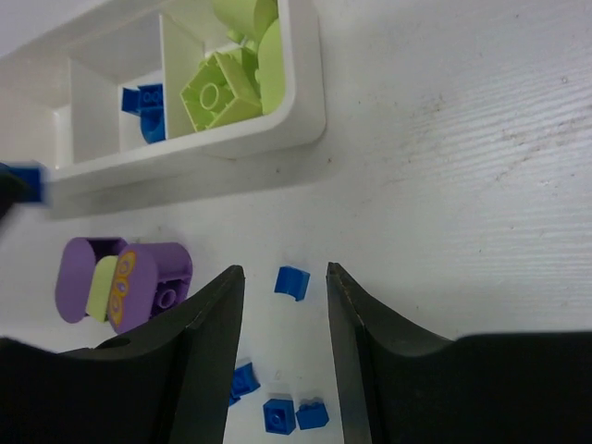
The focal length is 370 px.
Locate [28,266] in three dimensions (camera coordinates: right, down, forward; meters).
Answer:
(-0.252, 0.039, 0.338)

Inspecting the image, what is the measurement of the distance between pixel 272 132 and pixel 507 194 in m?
0.111

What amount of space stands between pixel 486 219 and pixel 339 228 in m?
0.073

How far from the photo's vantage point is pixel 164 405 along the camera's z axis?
0.061 m

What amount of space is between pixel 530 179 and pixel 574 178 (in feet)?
0.054

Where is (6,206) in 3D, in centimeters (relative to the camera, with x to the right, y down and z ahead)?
(-10.4, -0.6, 12.9)

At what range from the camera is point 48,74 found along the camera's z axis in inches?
10.54

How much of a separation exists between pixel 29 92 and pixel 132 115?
101 millimetres

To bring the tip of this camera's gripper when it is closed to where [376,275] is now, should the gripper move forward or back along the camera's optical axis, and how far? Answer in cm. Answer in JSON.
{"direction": "forward", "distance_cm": 4.4}

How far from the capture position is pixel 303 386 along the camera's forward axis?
211 mm

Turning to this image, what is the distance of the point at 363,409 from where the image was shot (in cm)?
6.5

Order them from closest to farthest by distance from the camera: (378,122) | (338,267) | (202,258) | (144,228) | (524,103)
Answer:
(338,267) < (524,103) < (378,122) < (202,258) < (144,228)

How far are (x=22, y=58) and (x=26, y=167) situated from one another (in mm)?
171

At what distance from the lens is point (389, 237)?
0.623 feet

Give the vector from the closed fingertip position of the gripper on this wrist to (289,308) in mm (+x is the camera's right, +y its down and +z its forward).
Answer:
(0, 30, 67)

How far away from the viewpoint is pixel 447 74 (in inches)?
7.00

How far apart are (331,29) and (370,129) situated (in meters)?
0.064

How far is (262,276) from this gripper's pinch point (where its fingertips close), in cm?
7.8

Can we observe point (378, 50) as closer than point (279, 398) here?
Yes

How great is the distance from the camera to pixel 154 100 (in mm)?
232

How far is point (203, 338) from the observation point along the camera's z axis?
3.36 inches

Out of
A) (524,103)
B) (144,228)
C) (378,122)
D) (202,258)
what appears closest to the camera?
(524,103)

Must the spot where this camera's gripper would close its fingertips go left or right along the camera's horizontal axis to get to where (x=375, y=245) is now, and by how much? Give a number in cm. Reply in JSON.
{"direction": "right", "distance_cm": 4.6}

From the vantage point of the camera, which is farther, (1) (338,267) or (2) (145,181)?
(2) (145,181)

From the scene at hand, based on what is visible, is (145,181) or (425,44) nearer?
(425,44)

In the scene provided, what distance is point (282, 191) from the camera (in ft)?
0.716

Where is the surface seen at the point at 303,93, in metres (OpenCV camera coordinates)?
(0.003, -0.056, 0.157)
